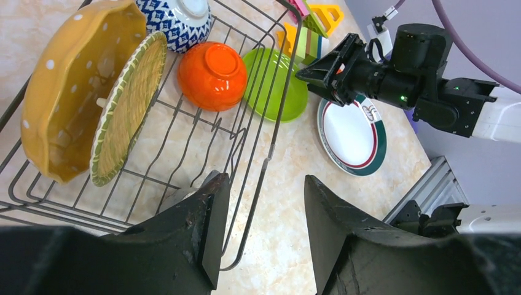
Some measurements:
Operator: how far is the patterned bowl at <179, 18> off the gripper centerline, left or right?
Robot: 12.0 cm to the left
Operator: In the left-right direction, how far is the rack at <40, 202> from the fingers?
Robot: 26.0 cm to the left
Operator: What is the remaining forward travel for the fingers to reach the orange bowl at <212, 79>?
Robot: 23.3 cm
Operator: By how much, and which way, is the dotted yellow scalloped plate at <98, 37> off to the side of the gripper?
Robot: 13.5 cm to the left
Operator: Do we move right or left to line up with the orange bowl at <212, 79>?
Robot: left
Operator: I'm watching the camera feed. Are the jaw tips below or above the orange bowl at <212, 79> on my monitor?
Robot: below
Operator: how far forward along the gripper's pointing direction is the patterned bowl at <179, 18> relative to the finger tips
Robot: 29.4 cm
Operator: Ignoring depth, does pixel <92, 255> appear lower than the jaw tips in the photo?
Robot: yes
